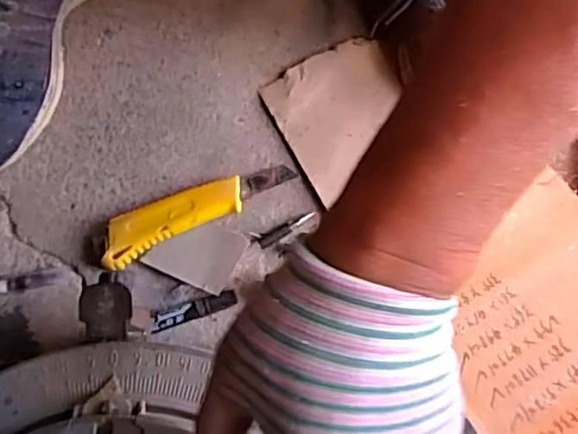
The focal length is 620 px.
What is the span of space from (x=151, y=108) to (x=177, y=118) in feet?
0.086

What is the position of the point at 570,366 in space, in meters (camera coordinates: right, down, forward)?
(0.198, 0.105, 0.428)

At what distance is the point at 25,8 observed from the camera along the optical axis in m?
0.515

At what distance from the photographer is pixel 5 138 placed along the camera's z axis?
526mm

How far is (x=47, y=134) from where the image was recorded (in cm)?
55.9

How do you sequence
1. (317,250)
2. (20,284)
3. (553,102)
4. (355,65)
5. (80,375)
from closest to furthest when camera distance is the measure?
(553,102), (317,250), (80,375), (20,284), (355,65)

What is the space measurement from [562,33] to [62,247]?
433 mm

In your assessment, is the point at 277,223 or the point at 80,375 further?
the point at 277,223

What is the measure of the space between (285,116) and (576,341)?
29.8 cm

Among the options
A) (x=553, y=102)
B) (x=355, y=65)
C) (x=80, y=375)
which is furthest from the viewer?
(x=355, y=65)

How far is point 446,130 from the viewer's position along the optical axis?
0.231 m

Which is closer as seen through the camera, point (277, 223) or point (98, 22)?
point (277, 223)

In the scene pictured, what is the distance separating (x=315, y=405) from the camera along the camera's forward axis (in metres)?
0.247

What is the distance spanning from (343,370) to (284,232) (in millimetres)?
280

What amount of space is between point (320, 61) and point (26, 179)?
28.0 centimetres

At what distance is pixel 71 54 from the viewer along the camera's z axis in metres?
0.581

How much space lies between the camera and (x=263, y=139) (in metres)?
0.551

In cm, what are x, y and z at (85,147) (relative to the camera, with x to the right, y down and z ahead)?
(-18.0, -6.2, 55.6)

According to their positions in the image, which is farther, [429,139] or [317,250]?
[317,250]

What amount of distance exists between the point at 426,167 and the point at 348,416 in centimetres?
10.3

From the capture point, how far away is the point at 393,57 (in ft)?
1.831

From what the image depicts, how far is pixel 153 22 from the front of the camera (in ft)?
1.942

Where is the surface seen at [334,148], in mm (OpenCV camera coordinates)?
(40, -60, 540)
